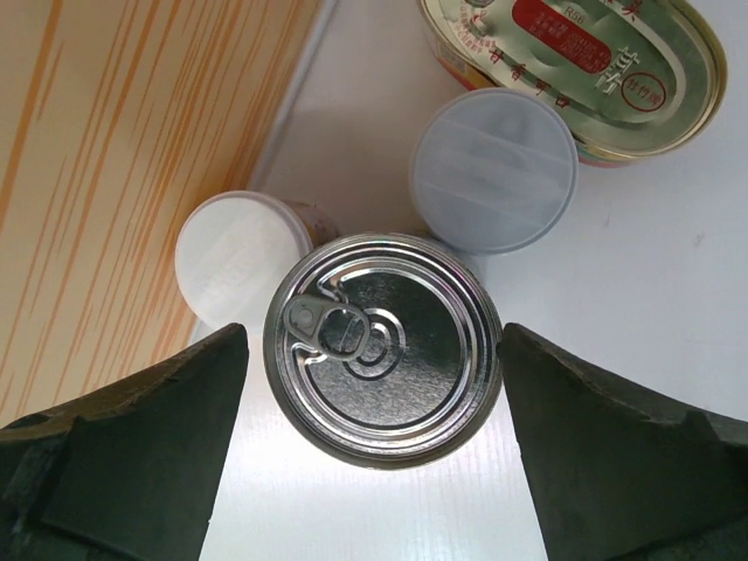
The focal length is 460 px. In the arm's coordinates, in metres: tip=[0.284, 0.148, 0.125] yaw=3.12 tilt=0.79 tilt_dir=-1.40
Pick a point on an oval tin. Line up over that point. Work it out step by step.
Oval tin: at (574, 59)
Where the gripper would land: (379, 322)
Offset right in the image ≈ 0.077 m
Offset up in the image ≈ 0.109 m
Image right, in the arm's axes = (cos(yaw), sin(yaw)) = (cos(3.12), sin(3.12)) = (-1.000, 0.022)
Image up, in the arm's axes = (-sin(yaw), cos(yaw)) = (-0.022, -1.000)
Move = offset right · image right + offset up · image up = 0.077 · (-1.000, 0.022) + 0.109 · (-0.022, -1.000) = (-0.079, -0.107) m
Target = tip + move = (0.284, 0.148) + (-0.079, -0.107) = (0.205, 0.041) m
Length of the move = √((-0.079)² + (-0.107)²) = 0.133 m
Already lined up (within 0.02 m)? 0.133 ≥ 0.02, so no
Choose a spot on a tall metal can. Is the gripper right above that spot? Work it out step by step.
Tall metal can: at (383, 344)
Where the gripper would land: (379, 322)
Offset right in the image ≈ 0.002 m
Offset up in the image ≈ -0.008 m
Image right, in the arm's axes = (cos(yaw), sin(yaw)) = (cos(3.12), sin(3.12)) = (-1.000, 0.022)
Image up, in the arm's axes = (-sin(yaw), cos(yaw)) = (-0.022, -1.000)
Move = offset right · image right + offset up · image up = 0.002 · (-1.000, 0.022) + (-0.008) · (-0.022, -1.000) = (-0.002, 0.008) m
Target = tip + move = (0.284, 0.148) + (-0.002, 0.008) = (0.282, 0.156) m
Length of the move = √((-0.002)² + 0.008²) = 0.008 m
Lined up (within 0.02 m)? 0.008 < 0.02, so yes
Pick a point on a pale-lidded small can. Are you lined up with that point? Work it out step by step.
Pale-lidded small can: at (493, 171)
Where the gripper would land: (379, 322)
Offset right in the image ≈ 0.041 m
Offset up in the image ≈ 0.057 m
Image right, in the arm's axes = (cos(yaw), sin(yaw)) = (cos(3.12), sin(3.12)) = (-1.000, 0.022)
Image up, in the arm's axes = (-sin(yaw), cos(yaw)) = (-0.022, -1.000)
Move = offset right · image right + offset up · image up = 0.041 · (-1.000, 0.022) + 0.057 · (-0.022, -1.000) = (-0.042, -0.056) m
Target = tip + move = (0.284, 0.148) + (-0.042, -0.056) = (0.242, 0.092) m
Length of the move = √((-0.042)² + (-0.056)²) = 0.070 m
Lined up (within 0.02 m)? 0.070 ≥ 0.02, so no
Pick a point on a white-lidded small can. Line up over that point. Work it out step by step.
White-lidded small can: at (234, 263)
Where the gripper would land: (379, 322)
Offset right in the image ≈ -0.071 m
Offset up in the image ≈ 0.017 m
Image right, in the arm's axes = (cos(yaw), sin(yaw)) = (cos(3.12), sin(3.12)) = (-1.000, 0.022)
Image up, in the arm's axes = (-sin(yaw), cos(yaw)) = (-0.022, -1.000)
Move = offset right · image right + offset up · image up = -0.071 · (-1.000, 0.022) + 0.017 · (-0.022, -1.000) = (0.071, -0.019) m
Target = tip + move = (0.284, 0.148) + (0.071, -0.019) = (0.355, 0.129) m
Length of the move = √(0.071² + (-0.019)²) = 0.073 m
Already lined up (within 0.02 m)? 0.073 ≥ 0.02, so no
